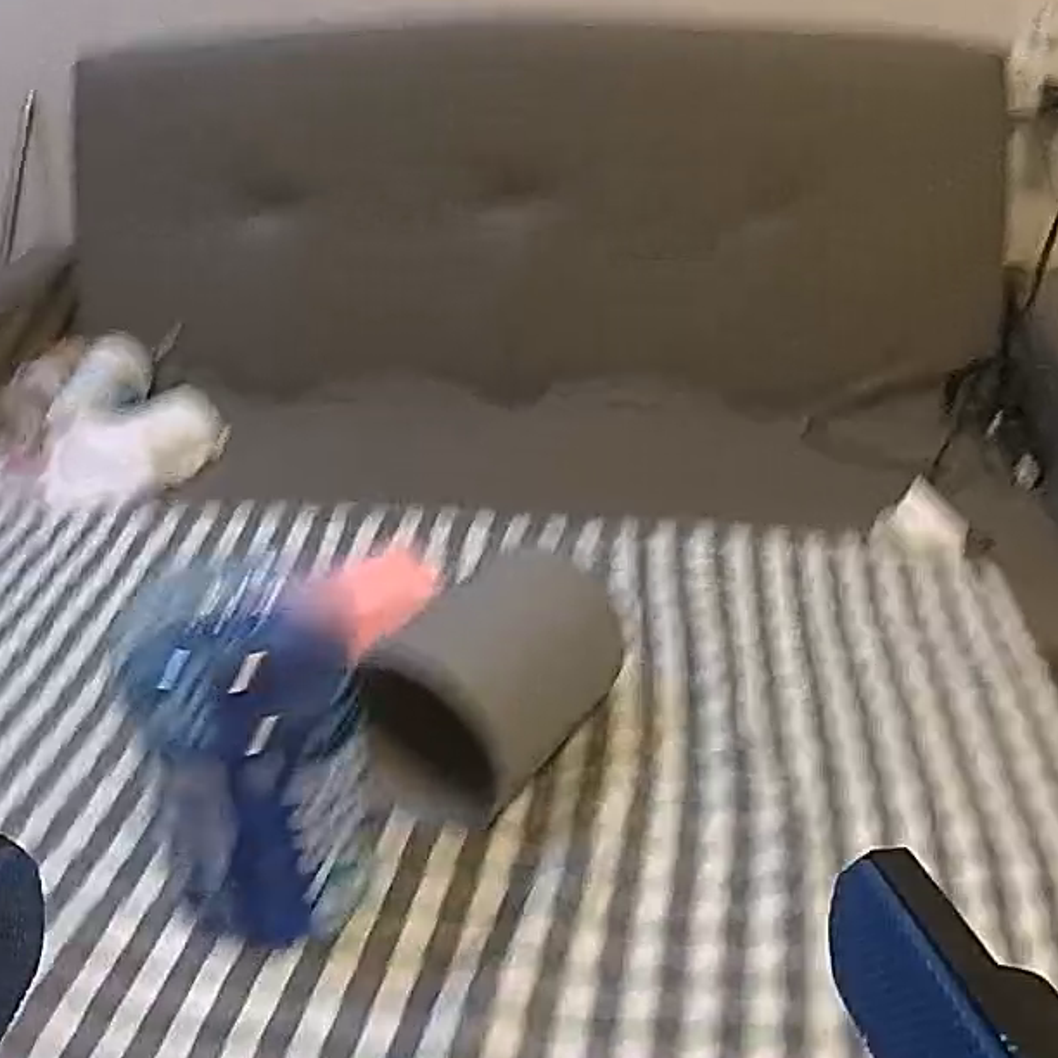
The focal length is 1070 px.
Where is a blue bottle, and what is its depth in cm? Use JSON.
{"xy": [234, 685], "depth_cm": 27.5}
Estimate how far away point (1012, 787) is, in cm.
35.7
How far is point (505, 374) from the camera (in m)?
1.238
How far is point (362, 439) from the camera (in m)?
1.164
